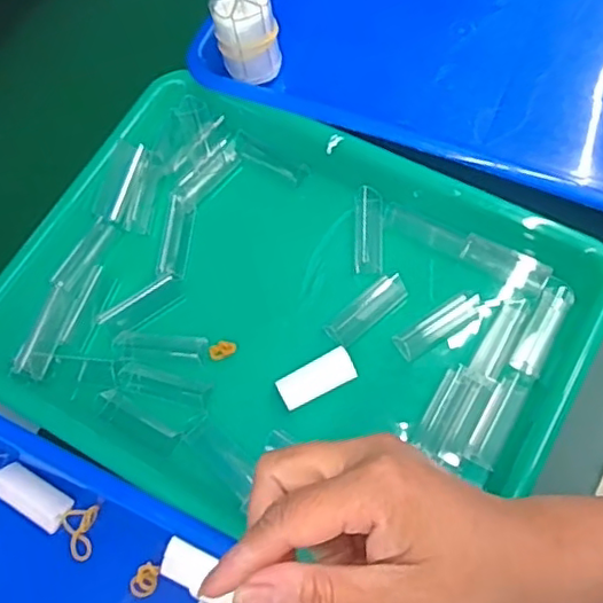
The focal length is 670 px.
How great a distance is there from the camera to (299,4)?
51.1 centimetres

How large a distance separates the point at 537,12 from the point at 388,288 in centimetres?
24.0

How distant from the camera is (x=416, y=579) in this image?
0.753ft

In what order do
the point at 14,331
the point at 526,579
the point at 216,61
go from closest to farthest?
the point at 526,579 → the point at 14,331 → the point at 216,61

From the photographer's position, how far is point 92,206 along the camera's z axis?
449 millimetres

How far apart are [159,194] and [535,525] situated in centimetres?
31.6

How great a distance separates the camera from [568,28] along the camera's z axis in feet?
1.557

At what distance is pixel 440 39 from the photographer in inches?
19.49

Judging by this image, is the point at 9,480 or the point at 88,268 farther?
the point at 88,268

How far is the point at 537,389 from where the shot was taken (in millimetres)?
383

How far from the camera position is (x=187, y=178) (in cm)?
45.8

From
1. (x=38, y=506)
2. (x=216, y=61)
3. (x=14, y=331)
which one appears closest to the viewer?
(x=38, y=506)

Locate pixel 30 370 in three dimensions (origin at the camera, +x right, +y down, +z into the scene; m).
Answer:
(-0.162, 0.042, 0.405)

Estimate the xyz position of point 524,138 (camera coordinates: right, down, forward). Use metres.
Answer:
(0.149, -0.109, 0.452)

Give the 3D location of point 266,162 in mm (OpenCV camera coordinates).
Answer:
(-24, -93, 457)

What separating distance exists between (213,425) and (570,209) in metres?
0.254

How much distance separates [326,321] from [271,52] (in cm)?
19.6

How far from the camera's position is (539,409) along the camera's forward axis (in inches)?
14.89

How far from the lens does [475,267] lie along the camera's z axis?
1.337 feet

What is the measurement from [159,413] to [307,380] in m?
0.090

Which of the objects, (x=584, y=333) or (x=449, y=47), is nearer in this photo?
(x=584, y=333)

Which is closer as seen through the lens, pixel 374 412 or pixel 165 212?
pixel 374 412

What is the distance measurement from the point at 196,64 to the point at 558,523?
0.370 metres
